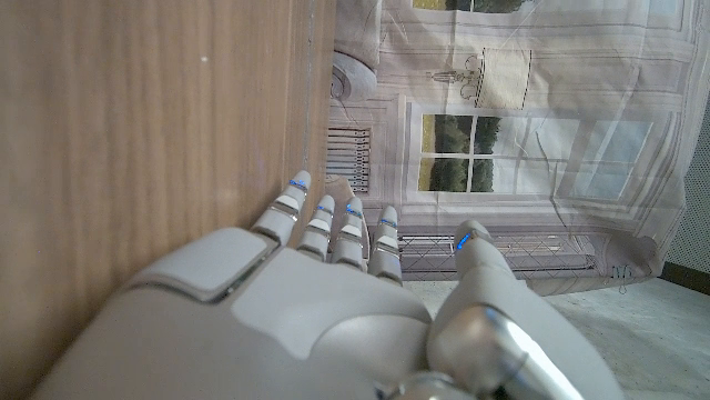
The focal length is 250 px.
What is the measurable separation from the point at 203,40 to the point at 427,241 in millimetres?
575

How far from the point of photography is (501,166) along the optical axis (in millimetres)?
605

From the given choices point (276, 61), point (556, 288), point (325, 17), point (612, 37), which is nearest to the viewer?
point (276, 61)

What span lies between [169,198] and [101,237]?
2.3 cm

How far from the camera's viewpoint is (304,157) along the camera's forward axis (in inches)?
11.35

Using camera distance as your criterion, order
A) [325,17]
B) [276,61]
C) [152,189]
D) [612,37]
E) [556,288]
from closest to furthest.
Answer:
[152,189]
[276,61]
[325,17]
[612,37]
[556,288]

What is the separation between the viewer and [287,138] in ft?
0.692

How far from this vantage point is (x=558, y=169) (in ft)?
1.973

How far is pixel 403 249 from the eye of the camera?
59.6 cm

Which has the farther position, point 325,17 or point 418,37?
point 418,37

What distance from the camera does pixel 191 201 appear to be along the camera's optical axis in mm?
91

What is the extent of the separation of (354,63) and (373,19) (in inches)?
3.50

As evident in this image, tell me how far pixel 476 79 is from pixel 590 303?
30.84 inches

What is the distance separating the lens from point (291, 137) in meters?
0.221

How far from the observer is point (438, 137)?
0.578 metres

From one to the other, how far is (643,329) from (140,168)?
3.593ft

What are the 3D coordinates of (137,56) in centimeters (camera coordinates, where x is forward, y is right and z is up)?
(6.3, -5.7, 3.6)

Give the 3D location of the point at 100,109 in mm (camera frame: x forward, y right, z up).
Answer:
(56, -58, 21)

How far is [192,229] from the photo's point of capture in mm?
93

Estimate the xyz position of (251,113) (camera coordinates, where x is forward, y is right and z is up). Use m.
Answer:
(0.136, -0.060, 0.048)

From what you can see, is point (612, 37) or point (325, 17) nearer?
point (325, 17)

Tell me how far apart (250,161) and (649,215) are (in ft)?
2.966

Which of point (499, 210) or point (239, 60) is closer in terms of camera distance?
point (239, 60)
